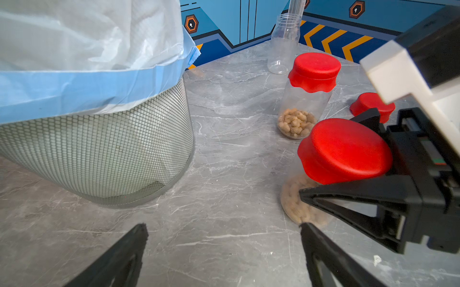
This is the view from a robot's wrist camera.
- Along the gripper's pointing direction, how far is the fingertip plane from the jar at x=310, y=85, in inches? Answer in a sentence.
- The approach depth from the fingertips to the jar at x=310, y=85 is about 7 in.
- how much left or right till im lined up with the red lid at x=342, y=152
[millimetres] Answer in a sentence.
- Seen from the wrist camera, the red lid at x=342, y=152 is offset from the fingertips by 104 mm to the right.
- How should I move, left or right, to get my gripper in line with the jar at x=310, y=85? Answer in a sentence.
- To line up with the jar at x=310, y=85, the gripper must shift right.
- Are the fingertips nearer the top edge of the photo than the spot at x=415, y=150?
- No.
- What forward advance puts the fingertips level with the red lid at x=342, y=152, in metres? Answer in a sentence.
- The fingertips would draw even with the red lid at x=342, y=152 after a forward move of 0.06 m.
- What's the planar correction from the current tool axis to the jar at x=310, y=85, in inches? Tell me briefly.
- Go 5 in to the right and 2 in up.
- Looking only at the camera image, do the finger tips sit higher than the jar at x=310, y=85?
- No.
